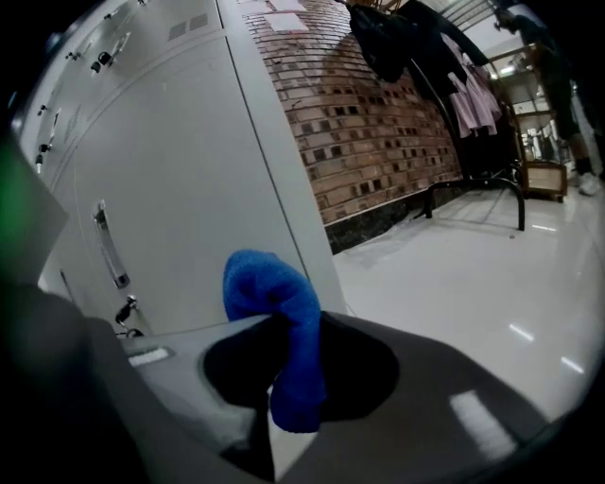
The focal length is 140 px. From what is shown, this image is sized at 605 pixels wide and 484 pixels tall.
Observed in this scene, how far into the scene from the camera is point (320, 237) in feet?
0.433

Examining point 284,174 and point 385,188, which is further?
point 385,188

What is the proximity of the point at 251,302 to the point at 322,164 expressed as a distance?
1.896ft

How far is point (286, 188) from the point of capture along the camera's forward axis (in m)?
0.118

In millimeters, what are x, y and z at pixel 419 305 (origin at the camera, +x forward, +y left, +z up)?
(236, -242, -137)

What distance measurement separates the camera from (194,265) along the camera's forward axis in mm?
116

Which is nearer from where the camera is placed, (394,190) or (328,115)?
(328,115)

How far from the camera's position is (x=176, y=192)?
0.328 ft

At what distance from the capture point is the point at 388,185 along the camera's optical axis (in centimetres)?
60.4

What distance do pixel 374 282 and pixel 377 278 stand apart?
1.8 centimetres

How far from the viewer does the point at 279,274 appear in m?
0.091

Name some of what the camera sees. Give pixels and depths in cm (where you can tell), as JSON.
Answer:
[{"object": "blue cloth", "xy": [303, 333], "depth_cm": 8.8}, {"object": "brick wall", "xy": [378, 122], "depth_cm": 54.0}, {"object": "handle", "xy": [112, 246]}, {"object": "door", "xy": [179, 180], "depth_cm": 9.8}]

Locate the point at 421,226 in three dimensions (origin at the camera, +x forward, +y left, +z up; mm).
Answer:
(519, -513, 62)

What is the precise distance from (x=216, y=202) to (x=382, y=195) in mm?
691

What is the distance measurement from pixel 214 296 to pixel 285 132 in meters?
0.168

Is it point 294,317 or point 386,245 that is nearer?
point 294,317

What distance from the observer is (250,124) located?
100 mm

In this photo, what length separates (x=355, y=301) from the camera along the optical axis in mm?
319
